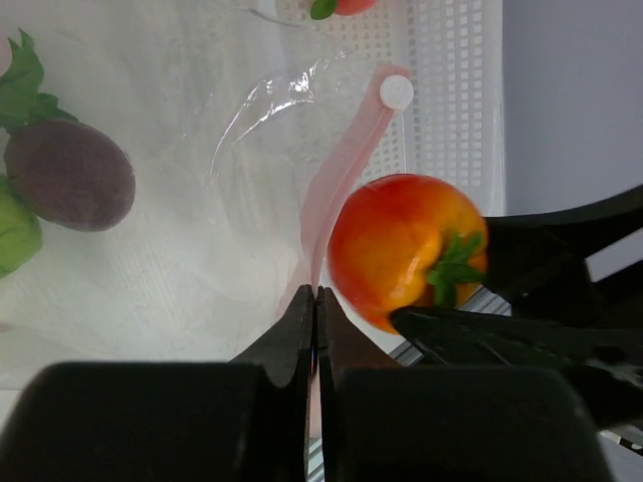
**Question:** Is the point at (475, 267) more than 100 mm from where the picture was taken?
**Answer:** Yes.

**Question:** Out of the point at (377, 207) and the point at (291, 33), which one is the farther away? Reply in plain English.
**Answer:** It would be the point at (291, 33).

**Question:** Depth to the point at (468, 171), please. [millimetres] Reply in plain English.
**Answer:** Roughly 436 mm.

